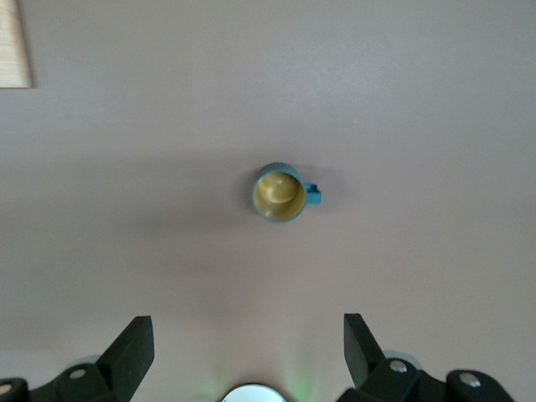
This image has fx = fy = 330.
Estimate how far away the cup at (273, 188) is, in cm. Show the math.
Physical size: about 9.4 cm
Endpoints: (258, 177), (301, 210)
Size in the image = sqrt((301 - 258)^2 + (210 - 177)^2) = 54 px
Distance = focal length * physical size / size in the image = 330 * 9.4 / 54 = 57.4 cm
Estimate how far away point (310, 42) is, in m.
0.51
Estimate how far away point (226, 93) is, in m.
0.53
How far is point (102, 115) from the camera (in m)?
0.55
